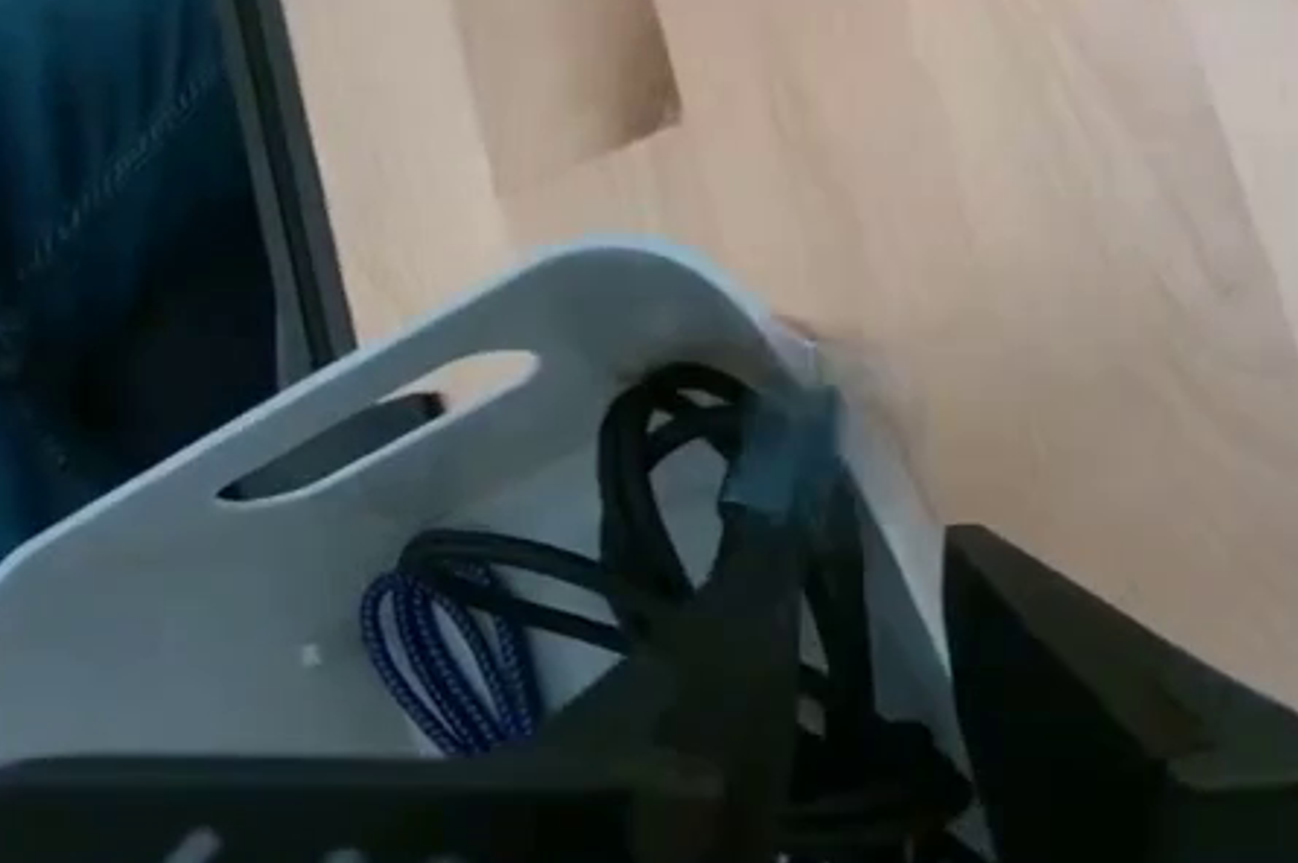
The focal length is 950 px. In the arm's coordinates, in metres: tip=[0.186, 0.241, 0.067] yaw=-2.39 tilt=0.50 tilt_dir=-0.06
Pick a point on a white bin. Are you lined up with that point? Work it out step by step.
White bin: at (220, 599)
Where the gripper would land: (963, 504)
Error right in the image ≈ -0.116 m
Error up in the image ≈ -0.015 m
Image right, in the arm's axes = (cos(yaw), sin(yaw)) = (cos(-2.39), sin(-2.39)) = (-0.731, -0.683)
Image up, in the arm's axes = (-sin(yaw), cos(yaw)) = (0.683, -0.731)
Move = error right × image right + error up × image up = -0.116 × (-0.731, -0.683) + (-0.015) × (0.683, -0.731) = (0.075, 0.090) m
Goal = tip + move = (0.186, 0.241) + (0.075, 0.090) = (0.261, 0.331) m
Length of the move = √(0.075² + 0.090²) = 0.117 m
Lined up (within 0.02 m)? 0.117 ≥ 0.02, so no
